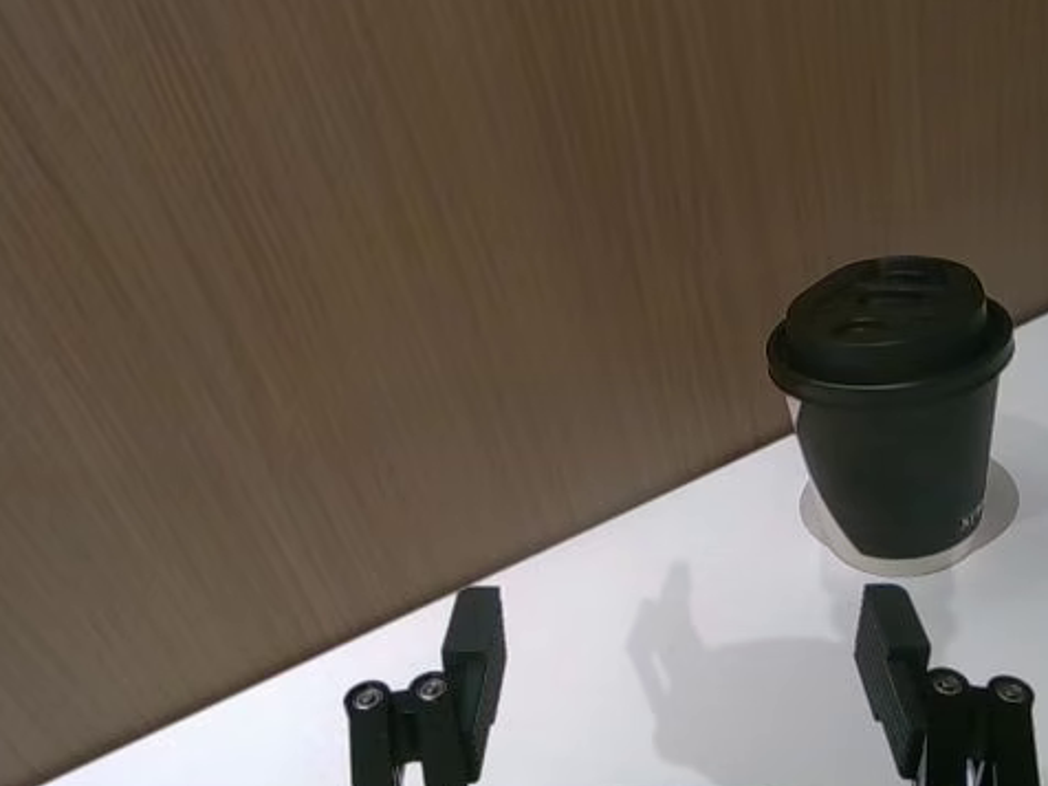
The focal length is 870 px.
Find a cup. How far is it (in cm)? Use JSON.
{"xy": [888, 355], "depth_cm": 29.1}
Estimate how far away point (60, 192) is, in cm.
28.4
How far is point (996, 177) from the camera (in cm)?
46.5
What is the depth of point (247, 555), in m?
0.358
